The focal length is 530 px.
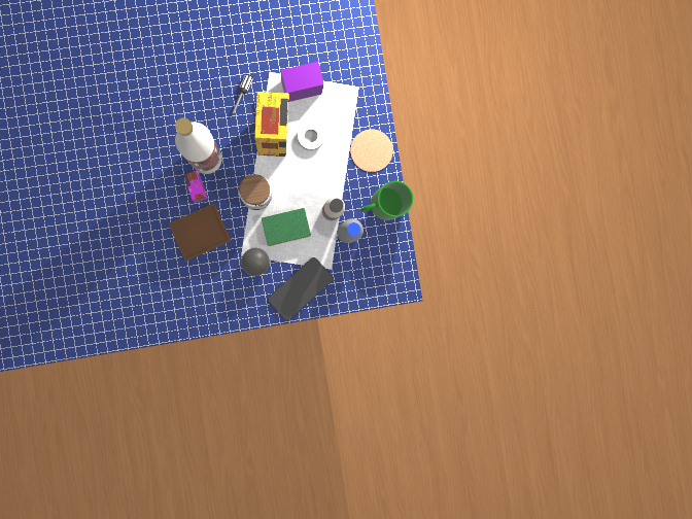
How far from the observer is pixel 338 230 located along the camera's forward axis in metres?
1.277

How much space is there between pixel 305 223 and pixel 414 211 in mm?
786

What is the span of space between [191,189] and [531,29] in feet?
4.877

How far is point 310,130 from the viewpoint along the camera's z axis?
129.5 centimetres

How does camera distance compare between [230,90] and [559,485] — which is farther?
[559,485]

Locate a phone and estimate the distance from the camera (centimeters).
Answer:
(300,288), 128.7 centimeters

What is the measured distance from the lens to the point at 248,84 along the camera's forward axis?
4.172ft

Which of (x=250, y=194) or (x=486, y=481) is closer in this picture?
(x=250, y=194)

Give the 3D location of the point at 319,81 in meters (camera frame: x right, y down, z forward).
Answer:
(-0.061, -0.411, 1.235)

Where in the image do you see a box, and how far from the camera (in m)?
(271, 124), 1.113 m

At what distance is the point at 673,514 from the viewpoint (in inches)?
81.58

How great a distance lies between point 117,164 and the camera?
4.088 ft

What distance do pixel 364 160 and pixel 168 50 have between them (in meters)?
0.542

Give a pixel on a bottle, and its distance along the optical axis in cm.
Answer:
(350, 231), 119.4 cm

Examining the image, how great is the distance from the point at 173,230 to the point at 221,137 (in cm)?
25.3

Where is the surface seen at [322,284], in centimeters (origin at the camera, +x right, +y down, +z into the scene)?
(-5.7, 6.1, 129.4)

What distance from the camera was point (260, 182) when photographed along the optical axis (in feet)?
3.892

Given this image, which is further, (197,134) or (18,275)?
(18,275)

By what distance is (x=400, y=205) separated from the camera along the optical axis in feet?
4.344

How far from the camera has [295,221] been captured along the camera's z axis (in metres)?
1.263
